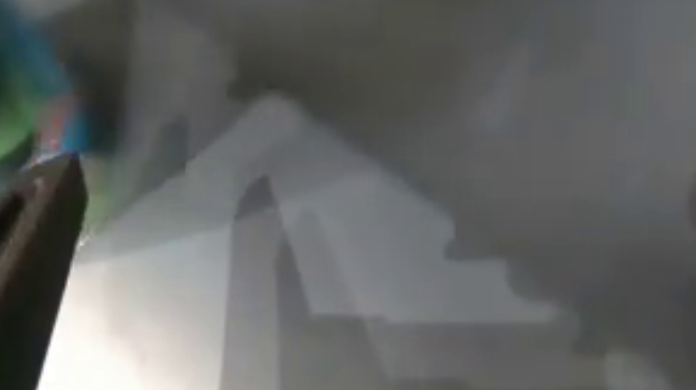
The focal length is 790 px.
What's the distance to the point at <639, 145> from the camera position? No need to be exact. 0.23 metres
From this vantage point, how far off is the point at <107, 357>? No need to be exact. 0.20 metres
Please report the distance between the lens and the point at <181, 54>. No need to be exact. 0.23 metres
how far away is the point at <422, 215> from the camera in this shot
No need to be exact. 0.22 metres
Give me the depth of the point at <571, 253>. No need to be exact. 0.22 metres
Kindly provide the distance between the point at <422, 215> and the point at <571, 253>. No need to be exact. 0.04 metres
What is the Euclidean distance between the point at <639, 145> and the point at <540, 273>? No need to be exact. 0.05 metres
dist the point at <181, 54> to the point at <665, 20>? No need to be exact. 0.15 metres
